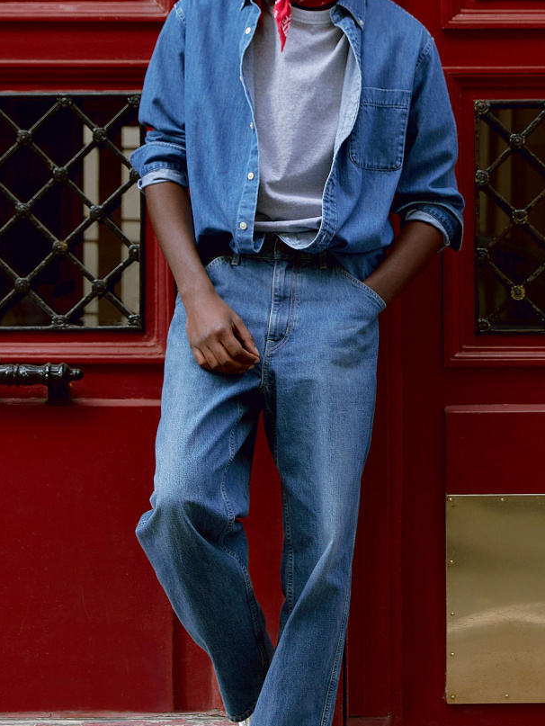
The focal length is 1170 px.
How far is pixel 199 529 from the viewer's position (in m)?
2.30

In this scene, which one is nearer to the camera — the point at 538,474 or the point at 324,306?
the point at 324,306

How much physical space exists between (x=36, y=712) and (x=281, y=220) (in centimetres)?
133

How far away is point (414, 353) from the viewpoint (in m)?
2.81

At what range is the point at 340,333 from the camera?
234cm

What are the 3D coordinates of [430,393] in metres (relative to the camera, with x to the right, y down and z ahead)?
(0.38, 0.07, 2.81)

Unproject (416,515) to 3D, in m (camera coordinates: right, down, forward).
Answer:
(0.35, 0.36, 2.82)

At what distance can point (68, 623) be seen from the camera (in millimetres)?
2780

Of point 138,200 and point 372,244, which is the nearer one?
point 372,244

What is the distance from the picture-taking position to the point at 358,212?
2389 mm

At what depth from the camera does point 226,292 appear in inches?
93.5

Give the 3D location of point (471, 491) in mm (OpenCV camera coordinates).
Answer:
(475, 307, 2803)

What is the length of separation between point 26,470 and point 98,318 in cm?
40

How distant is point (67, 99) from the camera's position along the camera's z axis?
2.80 metres

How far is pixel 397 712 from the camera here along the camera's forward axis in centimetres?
282

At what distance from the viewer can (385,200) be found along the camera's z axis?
95.3 inches

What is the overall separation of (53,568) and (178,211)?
3.05 ft

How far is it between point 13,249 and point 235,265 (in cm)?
71

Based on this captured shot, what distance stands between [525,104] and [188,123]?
90 cm

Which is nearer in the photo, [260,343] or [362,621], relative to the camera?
[260,343]

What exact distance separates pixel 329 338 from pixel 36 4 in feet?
3.83
